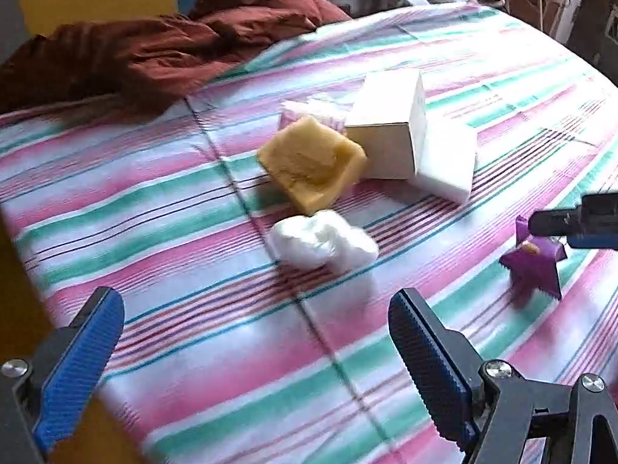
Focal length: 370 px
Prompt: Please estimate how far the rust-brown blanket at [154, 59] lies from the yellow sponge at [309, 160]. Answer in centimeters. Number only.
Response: 20.0

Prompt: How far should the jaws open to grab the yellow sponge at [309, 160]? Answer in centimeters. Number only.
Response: 5.6

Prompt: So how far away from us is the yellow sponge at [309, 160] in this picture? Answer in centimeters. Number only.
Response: 25.5

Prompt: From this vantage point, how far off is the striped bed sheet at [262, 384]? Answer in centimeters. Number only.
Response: 18.6

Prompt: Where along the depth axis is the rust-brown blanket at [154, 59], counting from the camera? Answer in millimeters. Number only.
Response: 348

